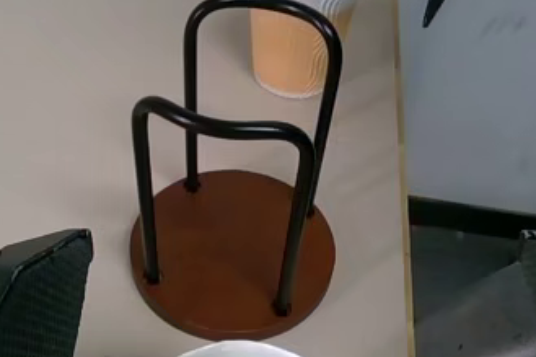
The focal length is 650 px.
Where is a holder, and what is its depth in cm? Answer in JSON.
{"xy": [219, 264], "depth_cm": 32.1}
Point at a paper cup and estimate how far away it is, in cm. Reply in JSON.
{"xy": [290, 59], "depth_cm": 40.3}
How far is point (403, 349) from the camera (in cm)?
30.4
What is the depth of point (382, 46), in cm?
46.3
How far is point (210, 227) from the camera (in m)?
0.336
